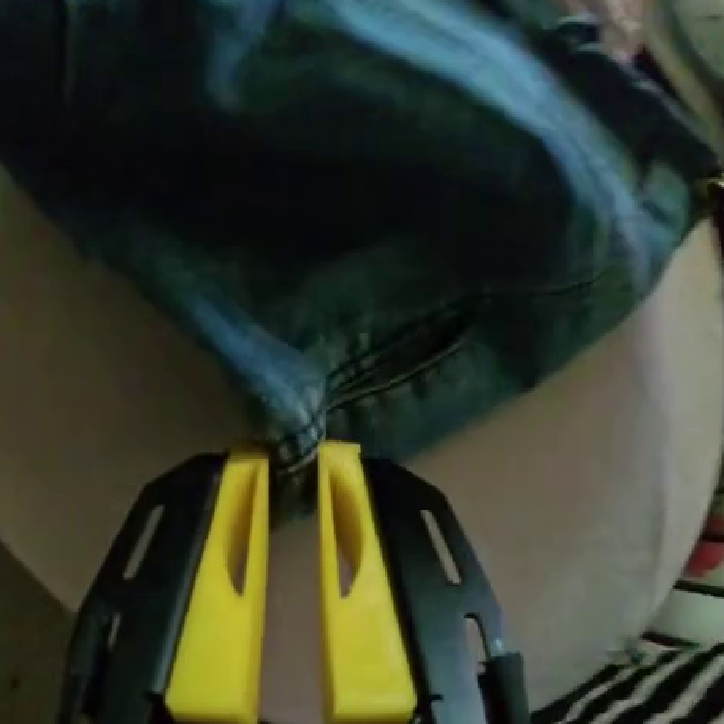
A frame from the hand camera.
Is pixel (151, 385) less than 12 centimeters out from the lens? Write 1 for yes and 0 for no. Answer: 0
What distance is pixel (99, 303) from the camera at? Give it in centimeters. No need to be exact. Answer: 18
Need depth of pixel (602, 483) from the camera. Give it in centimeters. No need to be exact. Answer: 33
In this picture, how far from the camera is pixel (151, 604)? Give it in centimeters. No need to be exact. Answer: 6
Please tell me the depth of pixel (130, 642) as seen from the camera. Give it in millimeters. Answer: 56
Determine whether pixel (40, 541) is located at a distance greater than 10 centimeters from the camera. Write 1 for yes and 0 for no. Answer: 1
